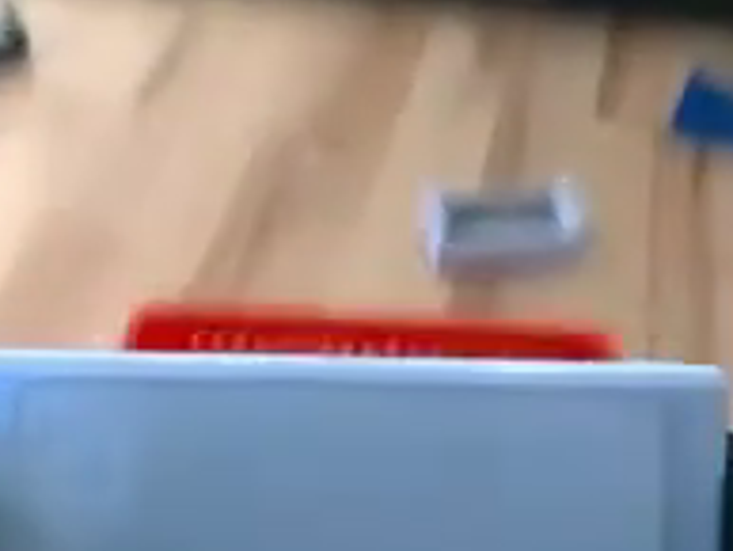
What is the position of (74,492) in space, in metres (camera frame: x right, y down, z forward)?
(-0.022, 0.017, 0.092)

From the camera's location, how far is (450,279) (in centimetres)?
49.7

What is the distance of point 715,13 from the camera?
0.66 meters

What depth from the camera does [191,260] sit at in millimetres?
504

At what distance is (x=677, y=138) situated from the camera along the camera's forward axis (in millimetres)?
577

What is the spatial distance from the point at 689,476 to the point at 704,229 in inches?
17.51

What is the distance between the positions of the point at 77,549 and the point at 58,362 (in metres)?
0.01

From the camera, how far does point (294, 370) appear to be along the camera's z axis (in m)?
0.10

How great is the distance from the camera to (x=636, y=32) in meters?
0.65

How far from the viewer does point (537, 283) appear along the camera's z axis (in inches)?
19.62

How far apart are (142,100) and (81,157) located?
53mm

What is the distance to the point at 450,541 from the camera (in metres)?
0.09

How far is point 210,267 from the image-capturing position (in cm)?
50.0

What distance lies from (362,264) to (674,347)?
0.404 feet

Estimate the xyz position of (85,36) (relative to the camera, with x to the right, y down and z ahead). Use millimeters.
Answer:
(-150, -127, 639)

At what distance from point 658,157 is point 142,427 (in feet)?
1.64

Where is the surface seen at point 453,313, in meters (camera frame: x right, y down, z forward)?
(0.032, 0.015, 0.483)

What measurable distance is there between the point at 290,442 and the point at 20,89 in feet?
1.78

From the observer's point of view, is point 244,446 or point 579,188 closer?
point 244,446
